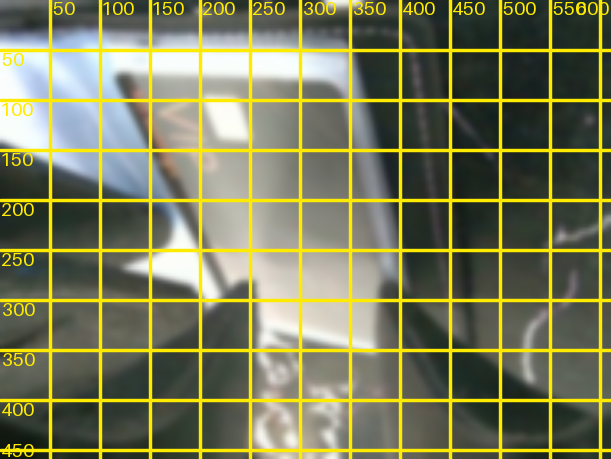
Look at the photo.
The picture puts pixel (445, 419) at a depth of 70 millimeters.
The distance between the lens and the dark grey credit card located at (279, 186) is 140 millimeters.
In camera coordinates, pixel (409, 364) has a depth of 96 millimeters.
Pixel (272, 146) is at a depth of 131 millimeters.
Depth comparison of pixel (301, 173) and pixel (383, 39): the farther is pixel (301, 173).
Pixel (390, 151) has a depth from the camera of 121 millimeters.
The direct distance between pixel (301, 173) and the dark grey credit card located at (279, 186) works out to 8 millimeters.
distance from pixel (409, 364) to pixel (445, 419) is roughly 26 millimeters
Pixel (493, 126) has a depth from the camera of 113 millimeters.
